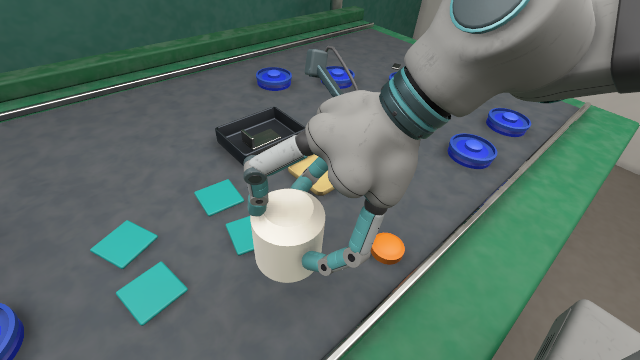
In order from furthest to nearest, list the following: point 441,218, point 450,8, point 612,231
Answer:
point 612,231
point 441,218
point 450,8

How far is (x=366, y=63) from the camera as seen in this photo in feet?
4.43

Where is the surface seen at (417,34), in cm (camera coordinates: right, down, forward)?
(90.7, -135.4, 298.7)

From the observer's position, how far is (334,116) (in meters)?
0.28

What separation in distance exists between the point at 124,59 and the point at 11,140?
0.45 m

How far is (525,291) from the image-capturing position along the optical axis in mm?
612

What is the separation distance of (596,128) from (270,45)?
1.29 metres

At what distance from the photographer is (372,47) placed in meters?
1.49

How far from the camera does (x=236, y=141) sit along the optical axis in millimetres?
877

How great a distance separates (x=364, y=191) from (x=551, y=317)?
1.61 meters

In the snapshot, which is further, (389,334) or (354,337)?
(389,334)

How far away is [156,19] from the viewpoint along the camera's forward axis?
1.50 meters

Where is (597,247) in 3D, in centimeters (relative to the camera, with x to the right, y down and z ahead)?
(148.4, 36.1, 171.7)

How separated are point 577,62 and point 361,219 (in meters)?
0.20

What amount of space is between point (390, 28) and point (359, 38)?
136.0 cm

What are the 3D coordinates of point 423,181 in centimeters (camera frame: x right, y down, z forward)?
(26.3, 0.4, 81.5)

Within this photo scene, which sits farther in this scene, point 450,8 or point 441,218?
point 441,218

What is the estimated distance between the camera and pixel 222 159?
82.6 centimetres

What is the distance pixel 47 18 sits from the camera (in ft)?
4.08

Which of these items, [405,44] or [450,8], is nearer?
[450,8]

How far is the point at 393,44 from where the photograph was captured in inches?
60.66

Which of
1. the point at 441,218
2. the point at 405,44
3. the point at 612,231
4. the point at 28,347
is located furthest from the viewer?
the point at 612,231

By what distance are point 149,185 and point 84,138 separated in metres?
0.28
